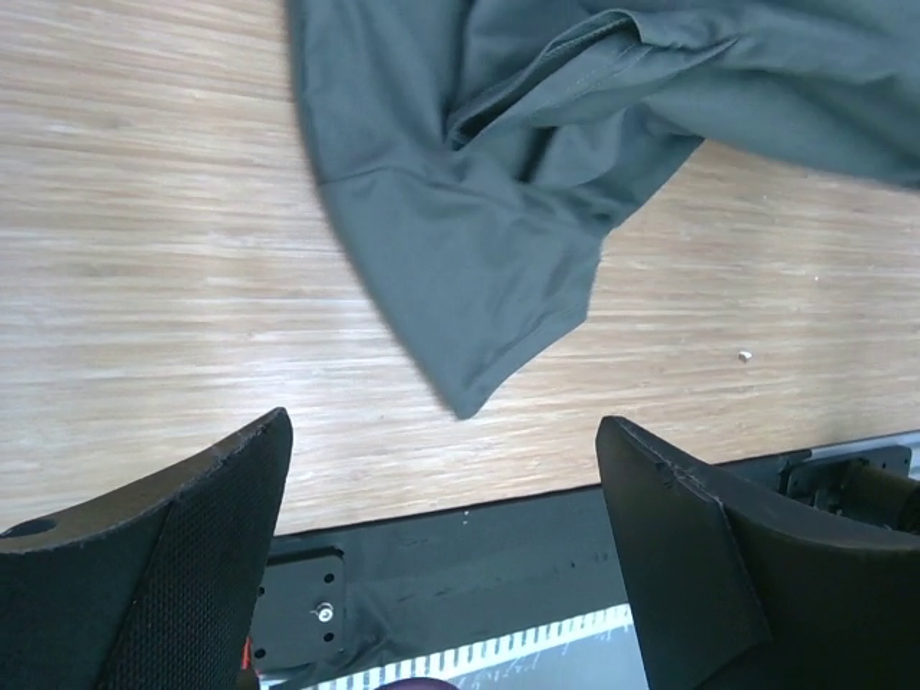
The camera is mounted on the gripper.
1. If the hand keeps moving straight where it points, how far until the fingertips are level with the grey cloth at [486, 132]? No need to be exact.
Something like 22 centimetres.
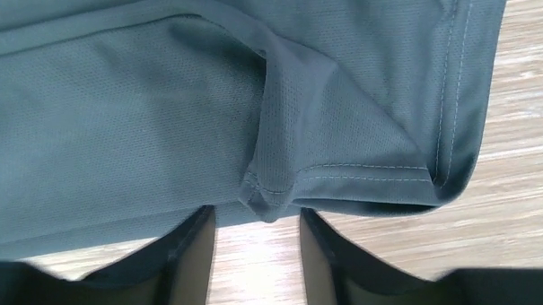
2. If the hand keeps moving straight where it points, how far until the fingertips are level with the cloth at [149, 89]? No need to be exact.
Something like 5 centimetres.
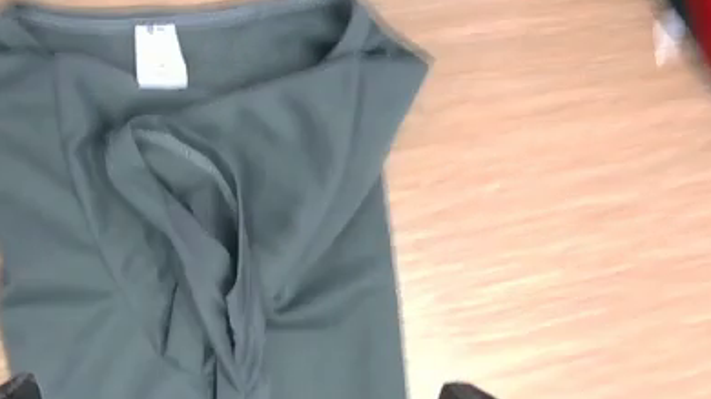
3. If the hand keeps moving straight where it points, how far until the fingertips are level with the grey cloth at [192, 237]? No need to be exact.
Something like 18 centimetres.
